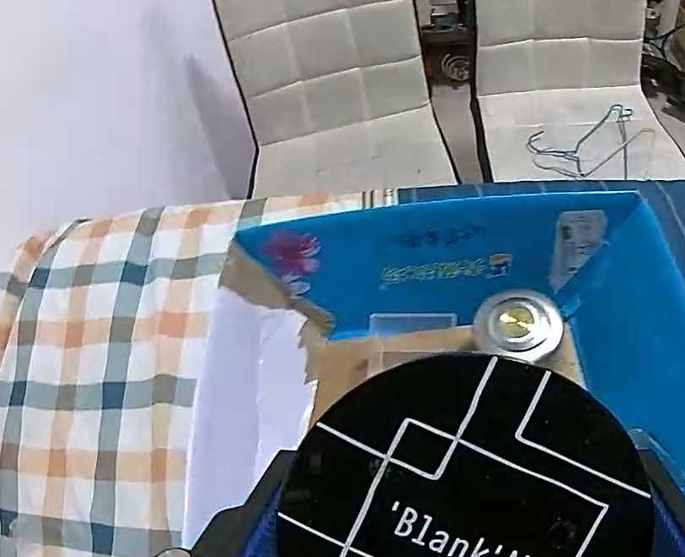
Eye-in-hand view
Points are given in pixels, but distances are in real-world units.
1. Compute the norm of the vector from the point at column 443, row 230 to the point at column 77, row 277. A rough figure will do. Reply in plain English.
Straight-line distance, the point at column 443, row 230 to the point at column 77, row 277: 44 cm.
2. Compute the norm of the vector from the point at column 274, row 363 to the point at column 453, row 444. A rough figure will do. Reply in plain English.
Straight-line distance, the point at column 274, row 363 to the point at column 453, row 444: 34 cm.
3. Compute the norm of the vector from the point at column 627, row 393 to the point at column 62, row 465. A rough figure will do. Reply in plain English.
Straight-line distance, the point at column 627, row 393 to the point at column 62, row 465: 53 cm.
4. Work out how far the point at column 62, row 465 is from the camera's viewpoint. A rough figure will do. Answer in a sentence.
Relative to the camera, the point at column 62, row 465 sits at a depth of 45 cm.
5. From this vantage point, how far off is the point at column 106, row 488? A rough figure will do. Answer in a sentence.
Along the camera's viewing axis, the point at column 106, row 488 is 43 cm out.
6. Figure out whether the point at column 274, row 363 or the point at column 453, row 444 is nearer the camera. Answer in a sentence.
Depth-wise, of the point at column 453, row 444 and the point at column 274, row 363, the nearer is the point at column 453, row 444.
